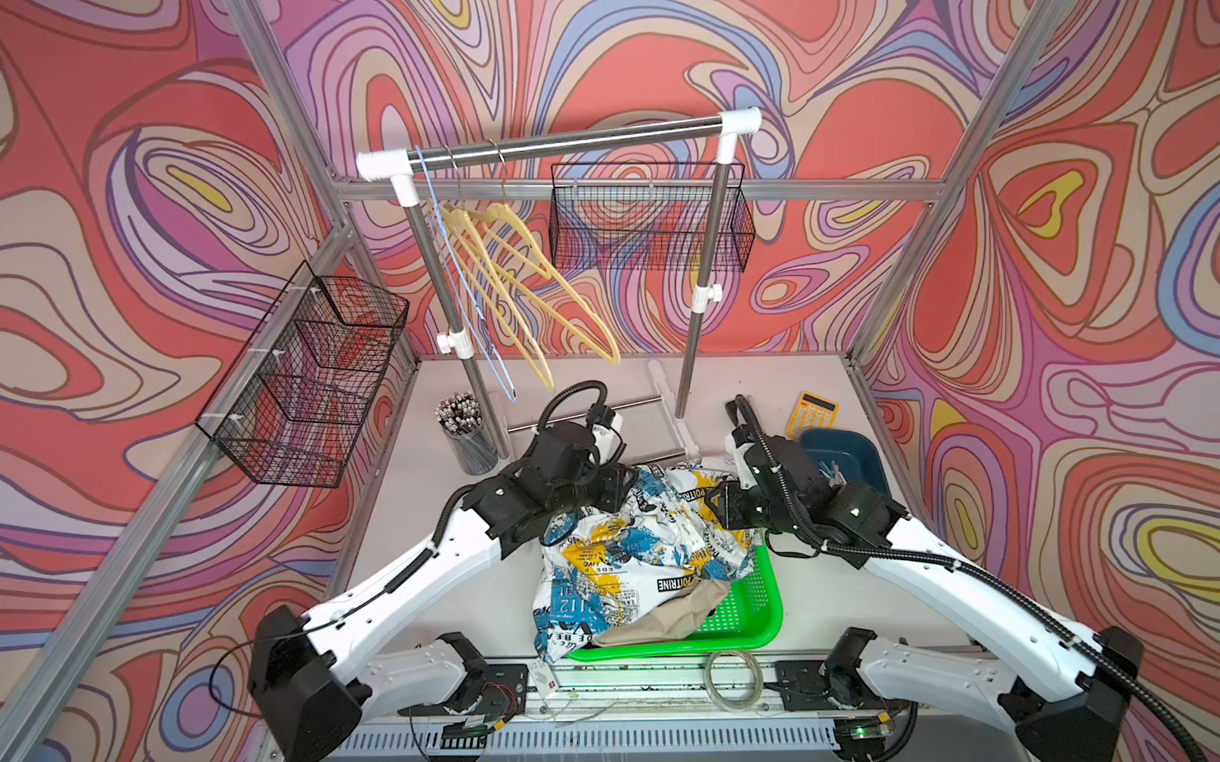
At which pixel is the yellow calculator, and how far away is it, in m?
(810, 411), 1.091 m
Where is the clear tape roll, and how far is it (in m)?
(711, 691), 0.732 m
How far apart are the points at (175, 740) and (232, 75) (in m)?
0.914
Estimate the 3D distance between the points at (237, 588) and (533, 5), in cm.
99.7
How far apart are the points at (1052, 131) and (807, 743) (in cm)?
100.1
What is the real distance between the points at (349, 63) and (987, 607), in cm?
112.9
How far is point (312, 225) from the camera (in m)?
0.872
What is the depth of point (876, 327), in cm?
117.6
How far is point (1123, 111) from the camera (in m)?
0.609
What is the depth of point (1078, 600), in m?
0.668
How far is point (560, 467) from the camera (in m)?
0.557
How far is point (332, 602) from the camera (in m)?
0.431
